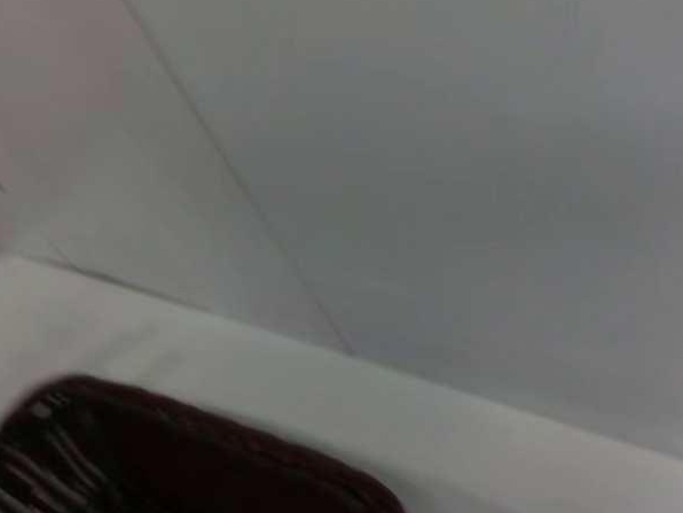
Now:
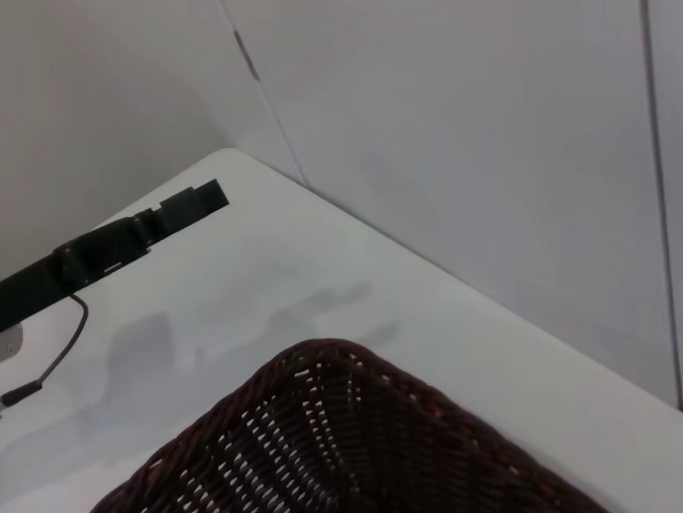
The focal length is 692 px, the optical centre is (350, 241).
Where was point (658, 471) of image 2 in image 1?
[346, 400]
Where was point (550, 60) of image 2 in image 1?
[150, 121]
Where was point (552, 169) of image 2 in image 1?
[194, 196]
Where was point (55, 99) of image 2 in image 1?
out of view
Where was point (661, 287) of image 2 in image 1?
[288, 262]
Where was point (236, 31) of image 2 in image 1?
out of view
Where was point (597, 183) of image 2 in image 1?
[219, 199]
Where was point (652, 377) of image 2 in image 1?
[327, 332]
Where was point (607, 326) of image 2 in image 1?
[286, 303]
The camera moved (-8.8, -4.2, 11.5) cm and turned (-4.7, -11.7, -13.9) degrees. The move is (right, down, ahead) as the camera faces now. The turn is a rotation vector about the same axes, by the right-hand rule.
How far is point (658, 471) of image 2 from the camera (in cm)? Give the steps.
Match in image 1: (346, 400)
Lens distortion: small
With the camera's turn undone = (346, 400) rotated by (4.7, 11.7, 13.9) degrees = (455, 355)
Shift in x = 455 - 658 = -203 px
Pixels from centre = 455 - 350 = 105 px
Depth = (focal length · move right - pixels from centre · move ahead) / shift = (692 · (-8.8) - 105 · 11.5) / (-203) = (-6089.6 - 1207.5) / (-203) = -7297.1 / (-203) = 35.9 cm
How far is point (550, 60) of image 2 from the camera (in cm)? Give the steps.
Match in image 1: (150, 121)
Lens distortion: small
With the camera's turn undone = (150, 121) rotated by (4.7, 11.7, 13.9) degrees = (333, 39)
Shift in x = 333 - 550 = -217 px
Pixels from centre = 333 - 350 = -17 px
Depth = (focal length · move right - pixels from centre · move ahead) / shift = (692 · (-8.8) - (-17) · 11.5) / (-217) = (-6089.6 - (-195.5)) / (-217) = -5894.1 / (-217) = 27.2 cm
